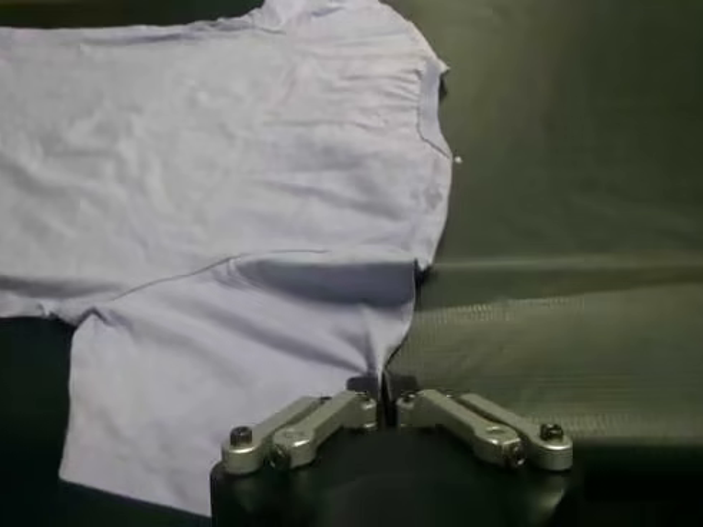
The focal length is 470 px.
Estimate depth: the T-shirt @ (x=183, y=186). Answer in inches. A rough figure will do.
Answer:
The T-shirt @ (x=183, y=186) sits about 14 in away.
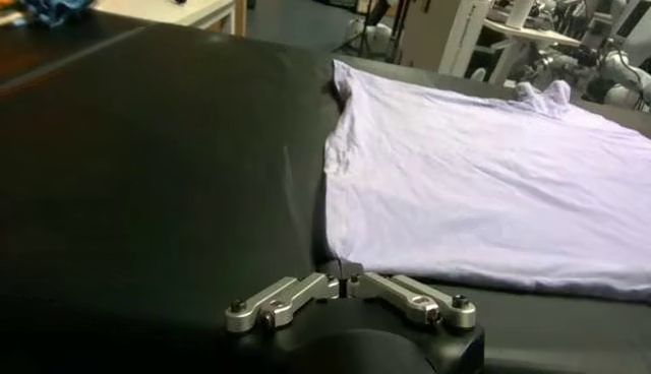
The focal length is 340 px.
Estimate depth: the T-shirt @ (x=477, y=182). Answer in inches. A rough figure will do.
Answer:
The T-shirt @ (x=477, y=182) sits about 14 in away.
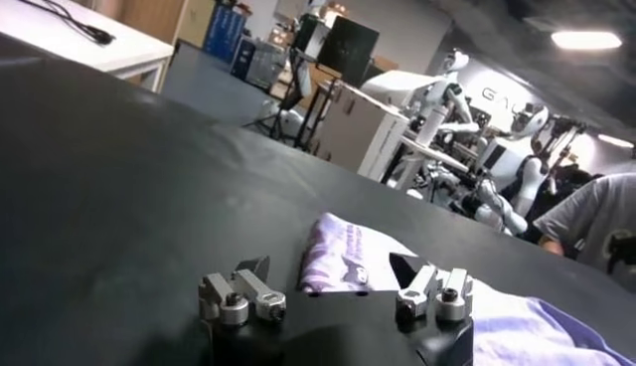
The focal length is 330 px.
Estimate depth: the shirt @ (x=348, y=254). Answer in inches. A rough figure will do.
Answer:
The shirt @ (x=348, y=254) sits about 9 in away.
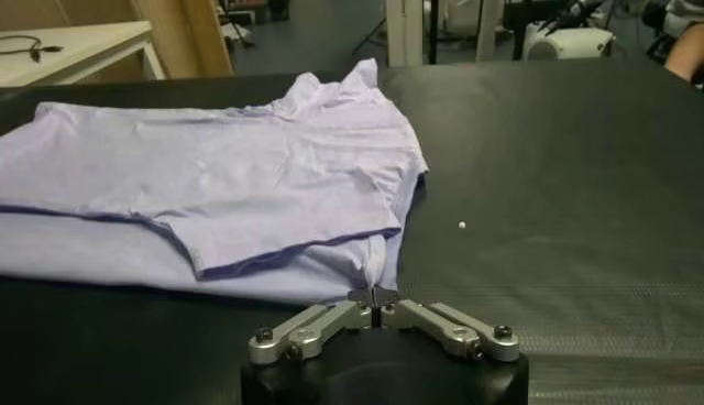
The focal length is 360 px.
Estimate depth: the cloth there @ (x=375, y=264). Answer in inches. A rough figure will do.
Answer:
The cloth there @ (x=375, y=264) sits about 10 in away.
